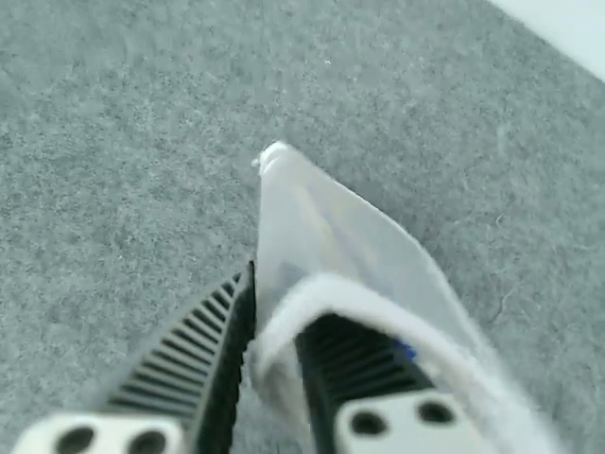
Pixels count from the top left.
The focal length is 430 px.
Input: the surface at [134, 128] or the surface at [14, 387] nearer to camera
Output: the surface at [14, 387]
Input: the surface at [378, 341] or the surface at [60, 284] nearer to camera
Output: the surface at [378, 341]
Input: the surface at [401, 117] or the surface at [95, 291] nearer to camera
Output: the surface at [95, 291]
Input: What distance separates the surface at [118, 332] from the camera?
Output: ~9.6 in
